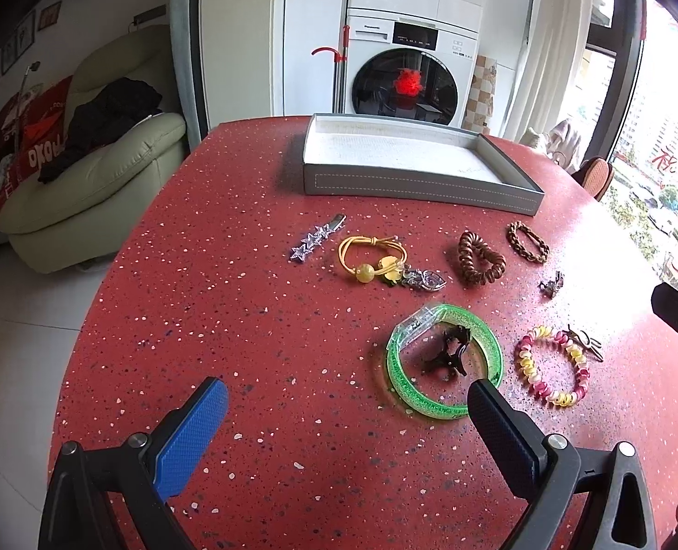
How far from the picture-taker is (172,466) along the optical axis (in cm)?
5.9

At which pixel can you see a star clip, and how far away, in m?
(317, 238), 0.229 m

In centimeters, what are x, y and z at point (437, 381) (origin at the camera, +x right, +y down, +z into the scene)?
(6.0, 6.4, 15.7)

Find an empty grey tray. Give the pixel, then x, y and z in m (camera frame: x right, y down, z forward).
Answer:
(417, 189), at (0.081, -0.091, 0.284)

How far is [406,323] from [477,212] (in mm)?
199

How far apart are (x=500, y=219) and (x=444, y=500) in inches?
11.31

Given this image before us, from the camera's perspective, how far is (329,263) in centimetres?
22.1

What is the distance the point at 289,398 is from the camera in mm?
148

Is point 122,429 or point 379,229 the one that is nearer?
point 122,429

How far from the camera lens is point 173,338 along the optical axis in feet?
0.56

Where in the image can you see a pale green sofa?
[88, 179]

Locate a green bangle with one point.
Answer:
(397, 369)

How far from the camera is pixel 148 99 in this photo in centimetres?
86.3

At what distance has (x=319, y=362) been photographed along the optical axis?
164 millimetres

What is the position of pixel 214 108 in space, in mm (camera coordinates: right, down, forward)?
(-470, -642, 877)

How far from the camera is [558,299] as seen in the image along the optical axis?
8.20 inches

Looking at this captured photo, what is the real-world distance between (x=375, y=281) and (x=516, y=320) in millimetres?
117

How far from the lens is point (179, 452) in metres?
0.06

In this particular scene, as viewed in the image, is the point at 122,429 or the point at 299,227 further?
the point at 299,227

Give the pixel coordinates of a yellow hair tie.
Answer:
[370,258]

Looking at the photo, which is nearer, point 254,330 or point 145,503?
point 145,503

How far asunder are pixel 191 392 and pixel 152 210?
9.37 inches
